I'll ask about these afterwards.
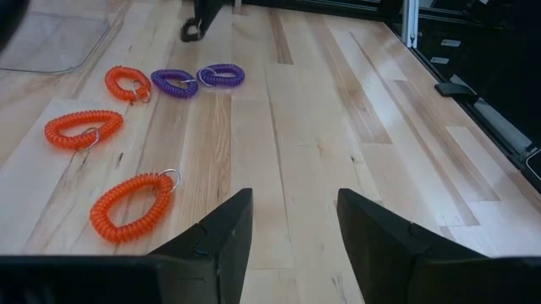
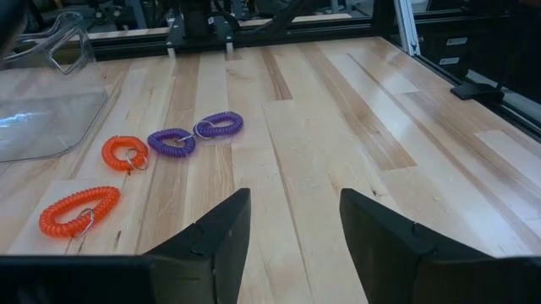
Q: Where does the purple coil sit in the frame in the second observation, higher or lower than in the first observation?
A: Lower.
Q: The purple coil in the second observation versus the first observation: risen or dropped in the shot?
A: Dropped.
